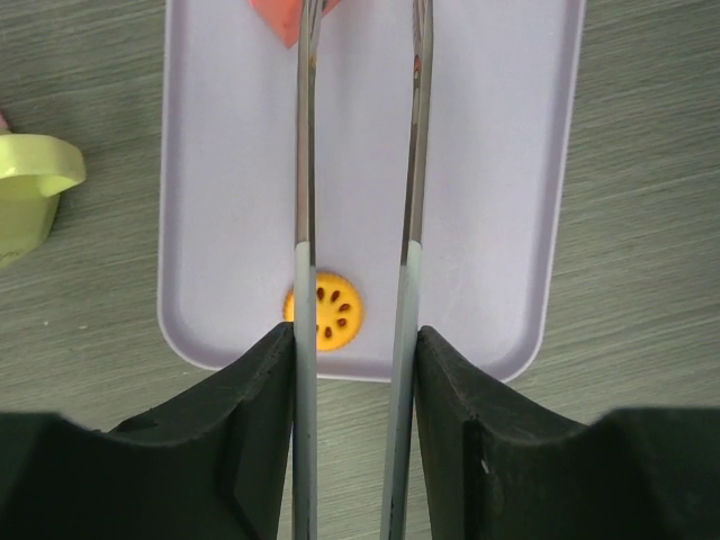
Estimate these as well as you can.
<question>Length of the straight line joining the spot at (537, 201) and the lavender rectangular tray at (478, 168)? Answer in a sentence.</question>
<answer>The vector from the spot at (537, 201) to the lavender rectangular tray at (478, 168) has a length of 4.0 centimetres.</answer>
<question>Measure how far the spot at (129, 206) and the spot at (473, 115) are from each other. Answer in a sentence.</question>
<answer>The distance of the spot at (129, 206) from the spot at (473, 115) is about 20.3 centimetres.</answer>
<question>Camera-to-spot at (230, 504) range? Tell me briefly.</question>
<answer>The depth of the spot at (230, 504) is 7.0 centimetres.</answer>
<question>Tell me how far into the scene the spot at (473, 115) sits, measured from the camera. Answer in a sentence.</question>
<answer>Relative to the camera, the spot at (473, 115) sits at a depth of 27.7 centimetres.</answer>
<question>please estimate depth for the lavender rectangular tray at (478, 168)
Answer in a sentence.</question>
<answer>In camera coordinates, the lavender rectangular tray at (478, 168) has a depth of 28.1 centimetres.</answer>
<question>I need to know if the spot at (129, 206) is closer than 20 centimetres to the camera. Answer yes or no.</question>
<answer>No.</answer>
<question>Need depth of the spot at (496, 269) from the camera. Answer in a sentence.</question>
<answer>Looking through the camera, the spot at (496, 269) is about 28.8 centimetres away.</answer>
